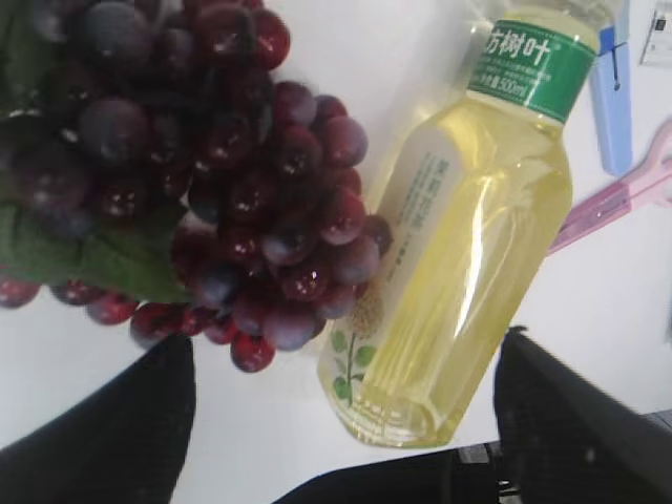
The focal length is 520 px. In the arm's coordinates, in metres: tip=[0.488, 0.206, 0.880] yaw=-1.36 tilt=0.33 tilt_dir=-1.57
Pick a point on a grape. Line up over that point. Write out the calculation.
Grape: at (358, 259)
Where the gripper would land: (289, 262)
Offset right in the picture ≈ 0.026 m
Offset up in the picture ≈ -0.006 m
Picture right, in the arm's axes = (cos(yaw), sin(yaw)) = (cos(-1.36), sin(-1.36)) = (0.209, -0.978)
Picture up, in the arm's axes = (-sin(yaw), cos(yaw)) = (0.978, 0.209)
Move = offset right × picture right + offset up × picture up = 0.026 × (0.209, -0.978) + (-0.006) × (0.978, 0.209) = (0.000, -0.027) m
Target = tip + move = (0.488, 0.206) + (0.000, -0.027) = (0.488, 0.179) m
Distance to move = √(0.000² + (-0.027)²) = 0.027 m
Lined up already (within 0.02 m)? 0.027 ≥ 0.02, so no
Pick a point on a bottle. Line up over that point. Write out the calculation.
Bottle: at (477, 202)
Where the gripper would land: (289, 262)
Offset right in the picture ≈ 0.072 m
Offset up in the picture ≈ 0.011 m
Picture right, in the arm's axes = (cos(yaw), sin(yaw)) = (cos(-1.36), sin(-1.36)) = (0.209, -0.978)
Picture up, in the arm's axes = (-sin(yaw), cos(yaw)) = (0.978, 0.209)
Move = offset right × picture right + offset up × picture up = 0.072 × (0.209, -0.978) + 0.011 × (0.978, 0.209) = (0.026, -0.068) m
Target = tip + move = (0.488, 0.206) + (0.026, -0.068) = (0.514, 0.138) m
Distance to move = √(0.026² + (-0.068)²) = 0.073 m
Lined up already (within 0.02 m)? 0.073 ≥ 0.02, so no
